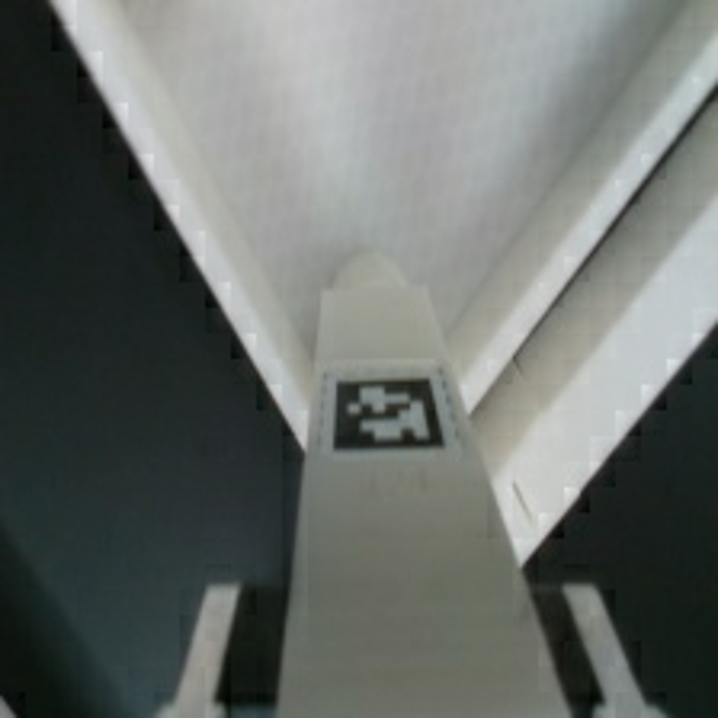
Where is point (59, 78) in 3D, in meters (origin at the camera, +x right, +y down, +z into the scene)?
(-0.097, -0.049, 0.161)

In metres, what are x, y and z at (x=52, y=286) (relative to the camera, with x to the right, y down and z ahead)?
(-0.106, -0.013, 0.173)

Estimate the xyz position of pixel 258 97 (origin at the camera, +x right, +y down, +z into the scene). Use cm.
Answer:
(-3.4, -4.6, 16.3)

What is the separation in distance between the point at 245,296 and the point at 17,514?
0.360 feet

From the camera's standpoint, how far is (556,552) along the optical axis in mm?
199

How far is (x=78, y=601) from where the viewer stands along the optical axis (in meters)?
0.20

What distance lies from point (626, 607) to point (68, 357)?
0.715ft

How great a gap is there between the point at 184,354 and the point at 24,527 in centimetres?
7.3

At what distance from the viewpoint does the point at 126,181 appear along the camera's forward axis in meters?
0.17

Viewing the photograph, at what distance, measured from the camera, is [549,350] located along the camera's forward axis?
0.17 m

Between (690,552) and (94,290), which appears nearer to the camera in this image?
(94,290)

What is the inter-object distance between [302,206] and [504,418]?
0.261 feet

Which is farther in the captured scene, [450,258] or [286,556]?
[286,556]

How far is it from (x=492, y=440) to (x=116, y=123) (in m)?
0.14

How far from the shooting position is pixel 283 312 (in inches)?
6.84

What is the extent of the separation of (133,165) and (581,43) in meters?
0.15

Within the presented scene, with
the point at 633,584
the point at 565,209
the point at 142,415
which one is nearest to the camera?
the point at 565,209

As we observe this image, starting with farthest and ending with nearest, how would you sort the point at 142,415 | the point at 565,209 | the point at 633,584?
the point at 633,584, the point at 142,415, the point at 565,209

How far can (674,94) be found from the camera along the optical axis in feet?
0.48

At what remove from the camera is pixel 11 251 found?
0.17 metres

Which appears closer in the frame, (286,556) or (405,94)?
(405,94)

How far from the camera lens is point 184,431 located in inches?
7.25

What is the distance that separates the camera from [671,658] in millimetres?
211
